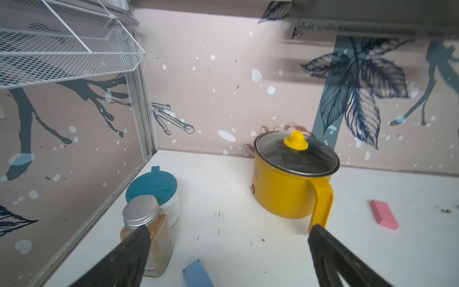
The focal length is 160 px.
**I'm the arm. In my wrist camera, how far is the blue block located at [196, 278] above or below where I'm pointing (inches)? Use a full sentence.**
From the hand camera's perspective, the blue block located at [196, 278] is offset from the gripper centerline by 7.3 in down.

**Where is the blue block located at [196, 278] left-right relative to the gripper fingers, and how far (inches)? Use a full sentence.**
The left-right offset of the blue block located at [196, 278] with respect to the end effector is 1.8 in left.

**Given the gripper's current pointing direction, how far ahead of the fingertips is the pink crossbar block located at [386, 220] (inches)? Use a full sentence.**
The fingertips would draw even with the pink crossbar block located at [386, 220] after a forward move of 6.5 in.

**How far do the fingertips need to slide left or right to match up with the pink crossbar block located at [386, 220] (inches)? Use a full sentence.**
The horizontal offset in the image from the tool tip to the pink crossbar block located at [386, 220] is 13.0 in right.

**How far is it, along the gripper's heading, from the fingertips to the blue block located at [196, 278] (inches)? Use a full sentence.**
Measured along the approach axis, the fingertips are short of the blue block located at [196, 278] by 2.4 in.

